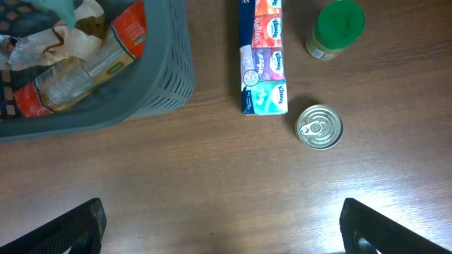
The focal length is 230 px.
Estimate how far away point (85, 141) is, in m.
0.47
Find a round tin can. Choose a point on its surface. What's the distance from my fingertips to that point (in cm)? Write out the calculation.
Where the fingertips would meet: pixel (223, 210), depth ~ 9.5 cm
Round tin can: pixel (319, 125), depth ~ 38.5 cm
Ahead = object depth - fingertip depth = 38.5 - 9.5 = 29.0 cm
Right of the fingertips ~ 16.1 cm
Down from the fingertips ~ -3.6 cm
Total distance = sqrt(ahead**2 + right**2 + down**2) = sqrt(29.0**2 + 16.1**2 + (-3.6)**2) = 33.4 cm
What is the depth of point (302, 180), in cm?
41.7
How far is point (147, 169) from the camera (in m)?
0.45
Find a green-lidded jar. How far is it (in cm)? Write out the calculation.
Position in the image: (340, 25)
Edges: (320, 15), (349, 44)
Apparent size = sqrt((349 - 320)**2 + (44 - 15)**2) = 41 px
Actual size ~ 6.1 cm
Depth = focal length * actual size / apparent size = 230 * 6.1 / 41 = 34.2 cm
